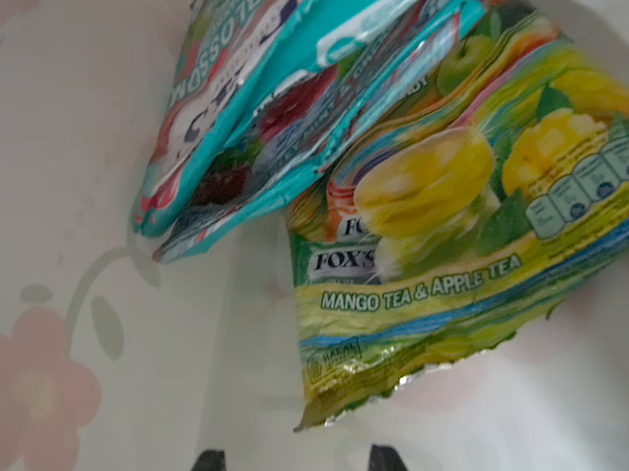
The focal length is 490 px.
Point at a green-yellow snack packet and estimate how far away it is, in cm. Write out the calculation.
Position in the image: (520, 171)
Edges: (305, 392), (601, 70)
Size in pixels = sqrt((601 - 305)^2 + (392 - 70)^2) = 437 px
True size ≈ 14.3 cm
Depth = focal length * true size / size in pixels = 490 * 14.3 / 437 = 16.0 cm
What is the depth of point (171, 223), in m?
0.197
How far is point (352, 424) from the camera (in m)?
0.167
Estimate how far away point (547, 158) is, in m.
0.157
